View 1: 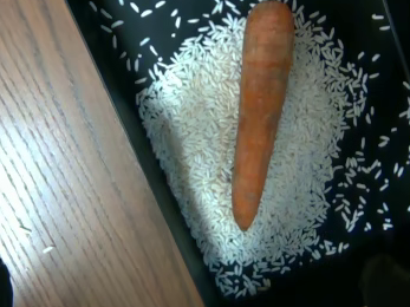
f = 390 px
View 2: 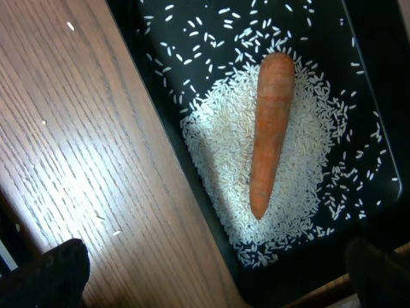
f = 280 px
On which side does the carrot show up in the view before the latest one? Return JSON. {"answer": "right"}
